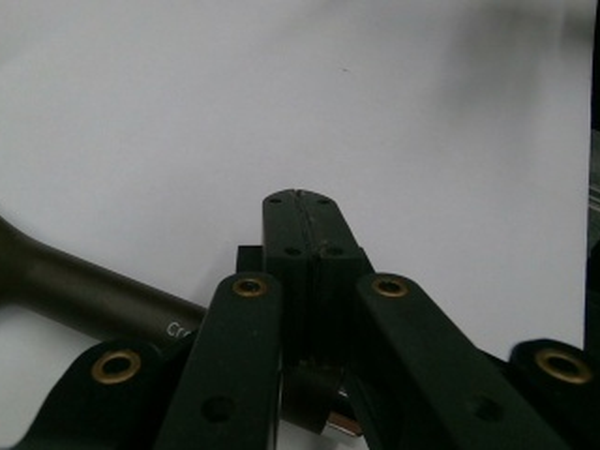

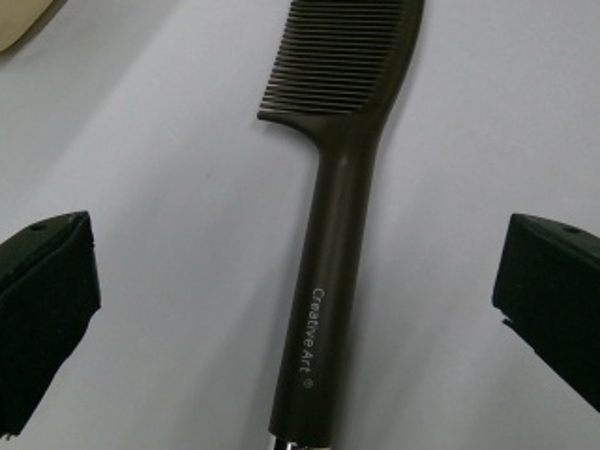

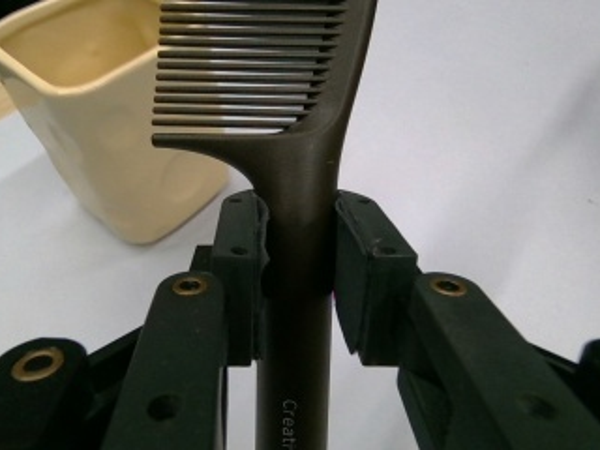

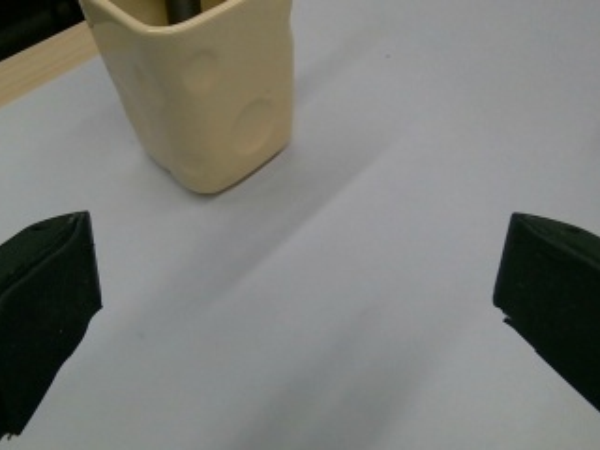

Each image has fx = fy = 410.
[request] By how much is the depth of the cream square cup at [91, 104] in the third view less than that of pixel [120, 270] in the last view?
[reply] 6.5cm
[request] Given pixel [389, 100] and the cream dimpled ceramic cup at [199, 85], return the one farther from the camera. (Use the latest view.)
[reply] Pixel [389, 100]
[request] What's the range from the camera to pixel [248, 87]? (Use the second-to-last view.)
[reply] 9.6cm
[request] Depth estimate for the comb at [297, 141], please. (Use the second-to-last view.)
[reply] 9.5cm
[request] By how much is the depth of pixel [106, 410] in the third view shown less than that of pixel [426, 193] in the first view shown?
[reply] 11.0cm
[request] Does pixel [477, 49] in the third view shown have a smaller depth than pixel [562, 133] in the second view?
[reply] No
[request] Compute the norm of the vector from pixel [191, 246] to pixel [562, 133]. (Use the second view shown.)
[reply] 13.9cm
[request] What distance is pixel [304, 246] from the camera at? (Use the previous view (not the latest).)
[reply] 9.9cm
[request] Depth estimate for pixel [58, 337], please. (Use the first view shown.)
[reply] 11.2cm
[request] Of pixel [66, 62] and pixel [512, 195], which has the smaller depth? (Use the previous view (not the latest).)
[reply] Pixel [66, 62]
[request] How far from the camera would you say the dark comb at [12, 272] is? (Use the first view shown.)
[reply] 10.8cm
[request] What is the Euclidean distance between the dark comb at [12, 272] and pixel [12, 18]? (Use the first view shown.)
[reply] 16.2cm
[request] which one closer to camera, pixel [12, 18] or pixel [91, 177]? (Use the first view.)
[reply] Pixel [91, 177]
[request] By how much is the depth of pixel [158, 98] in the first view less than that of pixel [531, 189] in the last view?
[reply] 7.4cm
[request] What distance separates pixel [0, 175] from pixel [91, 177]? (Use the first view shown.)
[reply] 3.2cm
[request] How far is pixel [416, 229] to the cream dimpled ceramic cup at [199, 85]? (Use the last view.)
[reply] 14.0cm
